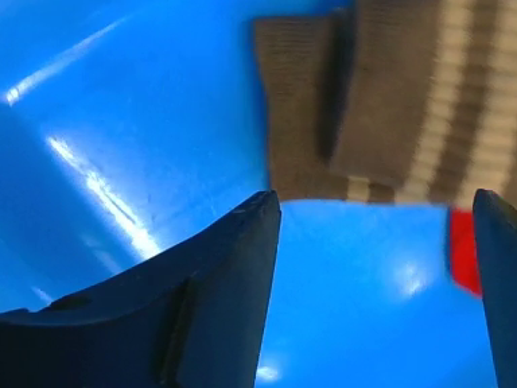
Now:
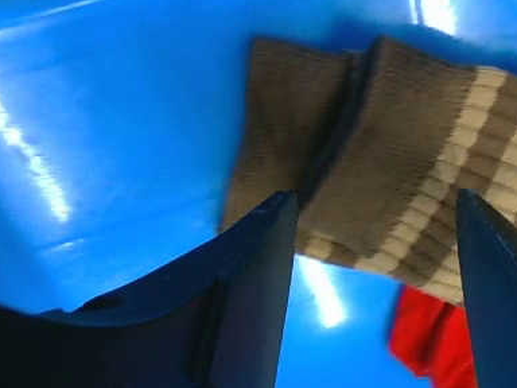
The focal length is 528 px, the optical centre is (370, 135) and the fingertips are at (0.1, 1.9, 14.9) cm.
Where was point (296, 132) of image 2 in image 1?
[310, 90]
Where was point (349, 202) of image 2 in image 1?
[370, 141]
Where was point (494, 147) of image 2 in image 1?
[479, 58]
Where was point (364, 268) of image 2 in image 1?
[403, 201]
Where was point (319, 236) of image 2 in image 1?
[355, 180]
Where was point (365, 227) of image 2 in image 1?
[390, 160]
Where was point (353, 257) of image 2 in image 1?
[390, 193]
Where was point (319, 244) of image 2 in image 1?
[357, 187]
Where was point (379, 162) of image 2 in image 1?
[385, 97]
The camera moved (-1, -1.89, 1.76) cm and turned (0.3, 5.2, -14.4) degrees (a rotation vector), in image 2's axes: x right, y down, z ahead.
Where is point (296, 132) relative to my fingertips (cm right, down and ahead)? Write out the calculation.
Match in image 1: (310, 90)
Lens distortion: small
Without the rotation = (310, 90) rotated by (-0.3, -5.2, 14.4) degrees = (274, 72)
Disparity in y = 72 - 132 = -60 px
Pixels from centre = 72 - 135 = -63 px
Depth = (focal length * move down - pixels from centre * move ahead) / disparity = (528 * (-1.89) - (-63) * 1.76) / (-60) = (-997.92 - (-110.88)) / (-60) = -887.04 / (-60) = 14.8 cm
Right of the camera = (x - centre x) * depth / focal length = (296 - 370) * 14.8 / 528 = -2.1 cm
Down from the camera = (y - centre y) * depth / focal length = (132 - 135) * 14.8 / 528 = -0.1 cm
From the fingertips = (right, down, depth) - fingertips = (-2.1, -0.1, 14.8) - (0.1, 1.9, 14.9) = (-2.2, -2.0, -0.1) cm
Between the fingers? maybe
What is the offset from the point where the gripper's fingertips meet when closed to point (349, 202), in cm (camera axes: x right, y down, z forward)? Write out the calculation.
Match in image 1: (370, 141)
Lens distortion: small
Without the rotation = (370, 141) rotated by (-0.3, -5.2, 14.4) degrees = (321, 138)
Disparity in y = 138 - 202 = -64 px
Pixels from centre = 138 - 135 = 3 px
Depth = (focal length * move down - pixels from centre * move ahead) / disparity = (528 * (-1.89) - 3 * 1.76) / (-64) = (-997.92 - 5.28) / (-64) = -1003.2 / (-64) = 15.7 cm
Right of the camera = (x - centre x) * depth / focal length = (349 - 370) * 15.7 / 528 = -0.6 cm
Down from the camera = (y - centre y) * depth / focal length = (202 - 135) * 15.7 / 528 = 2.0 cm
From the fingertips = (right, down, depth) - fingertips = (-0.6, 2.0, 15.7) - (0.1, 1.9, 14.9) = (-0.7, 0.1, 0.8) cm
Between the fingers? yes
